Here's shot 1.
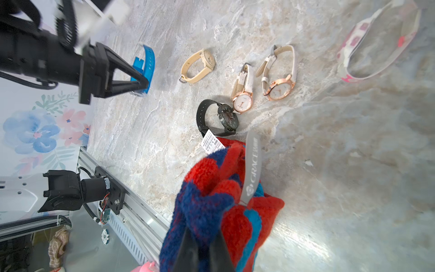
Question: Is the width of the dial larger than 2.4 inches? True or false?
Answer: false

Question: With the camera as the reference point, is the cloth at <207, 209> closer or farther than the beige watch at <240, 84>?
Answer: closer

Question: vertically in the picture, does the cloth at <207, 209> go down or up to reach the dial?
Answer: up

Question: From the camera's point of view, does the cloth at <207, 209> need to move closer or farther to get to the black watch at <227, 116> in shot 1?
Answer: farther

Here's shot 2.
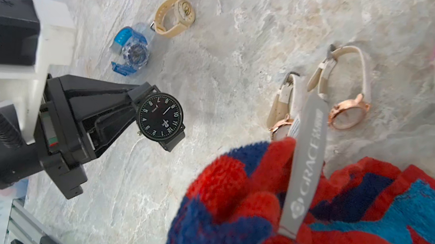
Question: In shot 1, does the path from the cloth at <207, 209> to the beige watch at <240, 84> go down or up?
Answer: up

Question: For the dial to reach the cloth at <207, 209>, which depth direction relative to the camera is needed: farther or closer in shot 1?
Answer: closer

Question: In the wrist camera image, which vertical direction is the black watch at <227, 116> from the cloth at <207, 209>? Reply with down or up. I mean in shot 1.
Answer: up

